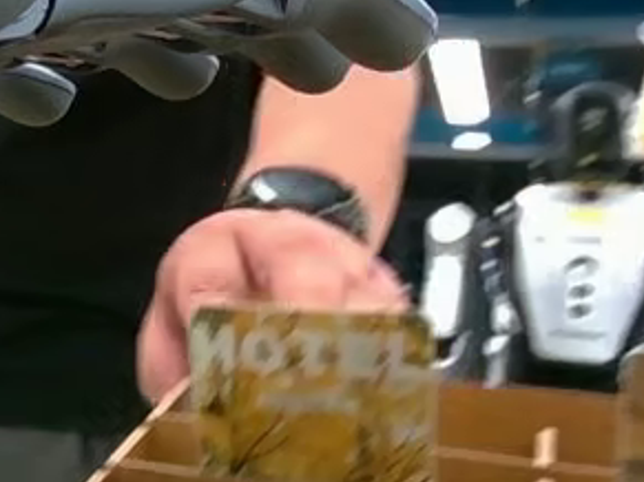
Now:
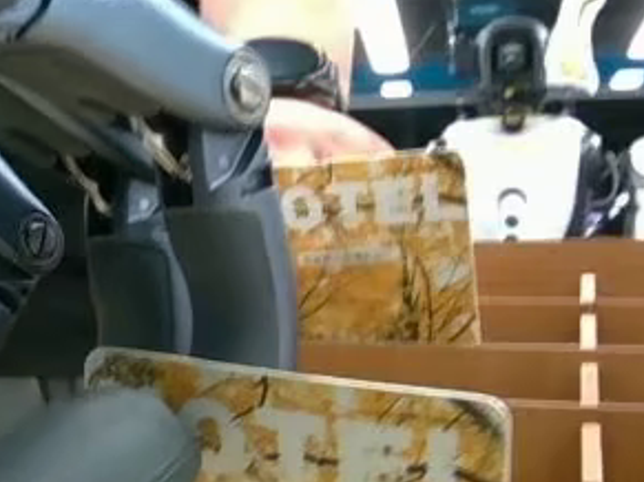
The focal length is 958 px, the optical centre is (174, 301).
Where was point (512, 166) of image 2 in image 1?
[585, 235]
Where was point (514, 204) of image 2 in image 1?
[584, 273]
